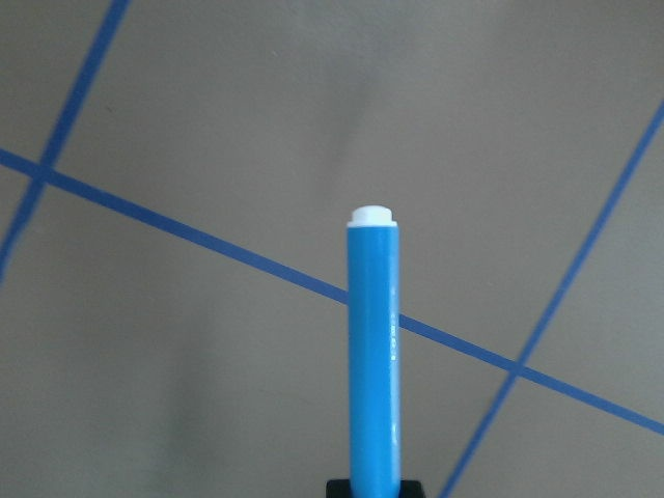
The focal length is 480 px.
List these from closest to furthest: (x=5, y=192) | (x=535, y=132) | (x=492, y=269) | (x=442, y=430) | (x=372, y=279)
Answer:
(x=372, y=279) < (x=5, y=192) < (x=535, y=132) < (x=492, y=269) < (x=442, y=430)

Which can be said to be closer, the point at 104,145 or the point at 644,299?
the point at 104,145

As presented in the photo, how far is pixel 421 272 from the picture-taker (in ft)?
1.297

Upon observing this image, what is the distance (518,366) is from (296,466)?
219 mm

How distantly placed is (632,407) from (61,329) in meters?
0.524

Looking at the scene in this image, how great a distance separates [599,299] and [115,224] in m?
0.416

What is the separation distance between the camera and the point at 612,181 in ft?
1.327

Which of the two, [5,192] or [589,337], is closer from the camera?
[5,192]

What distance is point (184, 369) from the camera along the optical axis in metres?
0.371

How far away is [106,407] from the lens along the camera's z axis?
36.3cm

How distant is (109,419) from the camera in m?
0.366

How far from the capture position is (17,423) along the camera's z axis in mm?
350

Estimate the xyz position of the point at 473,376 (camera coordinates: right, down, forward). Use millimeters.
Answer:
(127, 116, 432)

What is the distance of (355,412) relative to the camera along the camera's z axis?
5.16 inches

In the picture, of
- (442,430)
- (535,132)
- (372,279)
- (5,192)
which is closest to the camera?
(372,279)

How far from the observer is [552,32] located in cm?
35.9

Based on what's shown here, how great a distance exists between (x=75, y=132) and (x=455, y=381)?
0.359 m

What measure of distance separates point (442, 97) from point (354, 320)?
27.9 centimetres

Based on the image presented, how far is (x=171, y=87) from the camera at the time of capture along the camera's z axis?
12.60 inches

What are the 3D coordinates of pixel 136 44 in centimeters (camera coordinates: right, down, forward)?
(-12.7, -13.1, 30.9)

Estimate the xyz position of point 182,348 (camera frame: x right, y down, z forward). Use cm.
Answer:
(-11.5, 7.7, 36.5)

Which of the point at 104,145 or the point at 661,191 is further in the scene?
the point at 661,191

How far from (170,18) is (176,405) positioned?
28.2 centimetres
